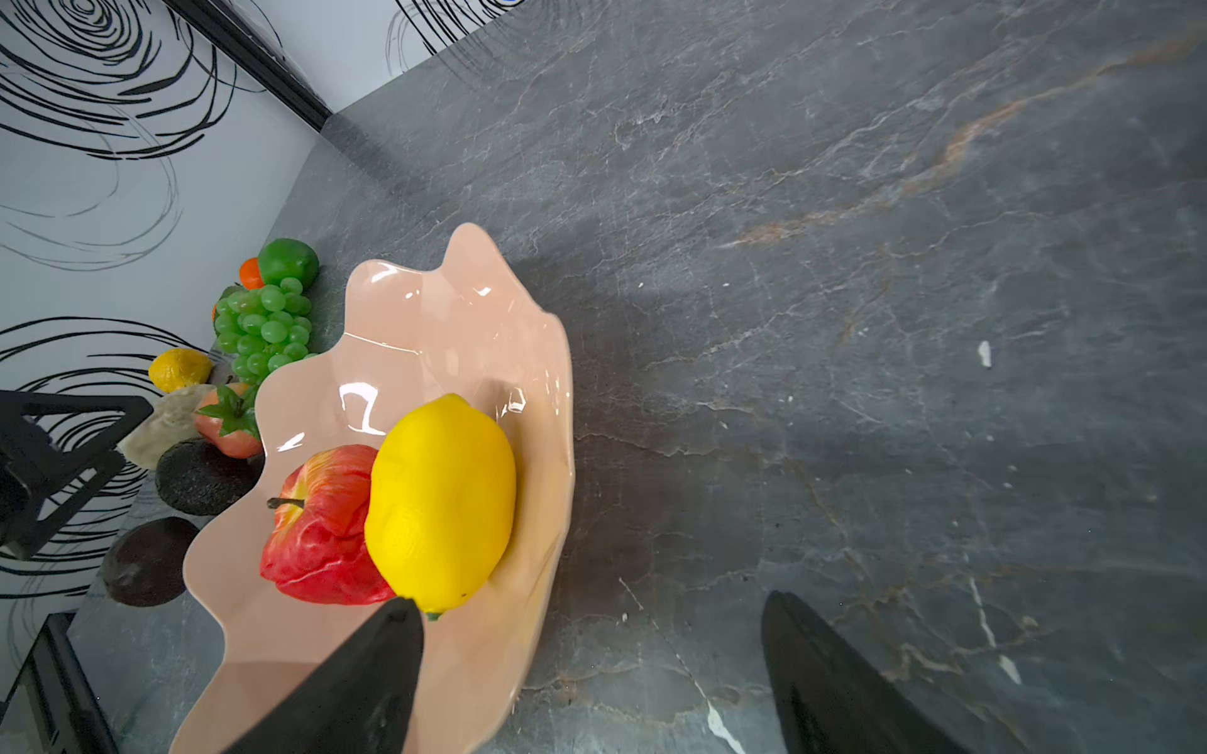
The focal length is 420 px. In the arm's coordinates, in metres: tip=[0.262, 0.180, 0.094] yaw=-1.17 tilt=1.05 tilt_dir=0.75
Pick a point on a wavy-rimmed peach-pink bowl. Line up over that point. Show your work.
Wavy-rimmed peach-pink bowl: pixel (450, 328)
Going straight down, the gripper lands at: (700, 613)
Offset right in the image: about -0.122 m
Offset up in the image: about 0.141 m
Image right, in the arm's axes = (cos(yaw), sin(yaw)) = (cos(-1.17), sin(-1.17)) = (0.390, -0.921)
Image up, in the arm's axes = (-sin(yaw), cos(yaw)) = (0.921, 0.390)
Move = offset right * image right + offset up * image up = -0.122 * (0.390, -0.921) + 0.141 * (0.921, 0.390) = (0.082, 0.167) m
Goal = tip + move = (0.262, 0.180) + (0.082, 0.167) = (0.344, 0.347) m
Distance to move = sqrt(0.082^2 + 0.167^2) = 0.186 m
Already lined up (within 0.02 m)? 0.186 >= 0.02, so no
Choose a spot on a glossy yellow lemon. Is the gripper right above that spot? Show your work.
Glossy yellow lemon: pixel (442, 493)
Going straight down, the gripper lands at: (700, 613)
Offset right in the image: about -0.084 m
Offset up in the image: about 0.041 m
Image right, in the arm's axes = (cos(yaw), sin(yaw)) = (cos(-1.17), sin(-1.17)) = (0.390, -0.921)
Image up, in the arm's axes = (-sin(yaw), cos(yaw)) = (0.921, 0.390)
Move = offset right * image right + offset up * image up = -0.084 * (0.390, -0.921) + 0.041 * (0.921, 0.390) = (0.005, 0.093) m
Goal = tip + move = (0.262, 0.180) + (0.005, 0.093) = (0.267, 0.273) m
Distance to move = sqrt(0.005^2 + 0.093^2) = 0.093 m
Lined up (within 0.02 m)? 0.093 >= 0.02, so no
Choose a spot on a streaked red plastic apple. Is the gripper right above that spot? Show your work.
Streaked red plastic apple: pixel (316, 563)
Going straight down, the gripper lands at: (700, 613)
Offset right in the image: about -0.149 m
Offset up in the image: about 0.018 m
Image right, in the arm's axes = (cos(yaw), sin(yaw)) = (cos(-1.17), sin(-1.17)) = (0.390, -0.921)
Image up, in the arm's axes = (-sin(yaw), cos(yaw)) = (0.921, 0.390)
Move = offset right * image right + offset up * image up = -0.149 * (0.390, -0.921) + 0.018 * (0.921, 0.390) = (-0.042, 0.144) m
Goal = tip + move = (0.262, 0.180) + (-0.042, 0.144) = (0.220, 0.324) m
Distance to move = sqrt((-0.042)^2 + 0.144^2) = 0.150 m
Lined up (within 0.02 m)? 0.150 >= 0.02, so no
